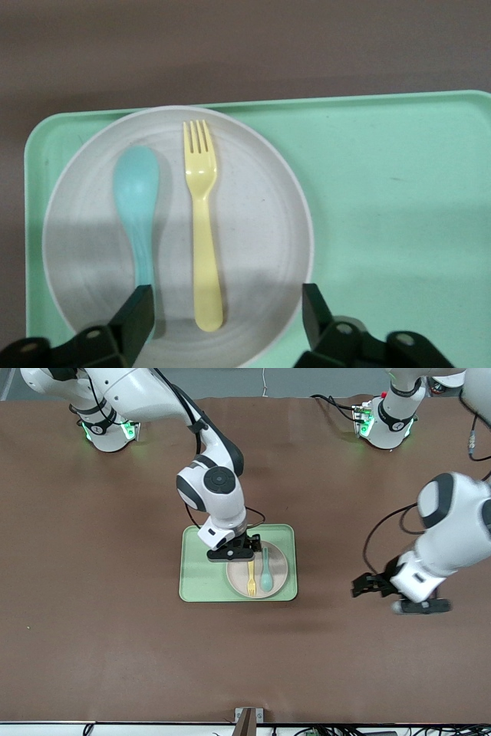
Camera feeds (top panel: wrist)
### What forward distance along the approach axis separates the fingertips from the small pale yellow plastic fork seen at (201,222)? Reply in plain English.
Roughly 6.3 cm ahead of the tips.

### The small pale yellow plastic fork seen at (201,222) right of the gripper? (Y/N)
N

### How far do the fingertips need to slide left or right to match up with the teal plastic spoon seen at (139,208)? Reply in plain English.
Estimate: 6.7 cm left.

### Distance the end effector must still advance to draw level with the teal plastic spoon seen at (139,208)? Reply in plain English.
5.6 cm in the pointing direction.

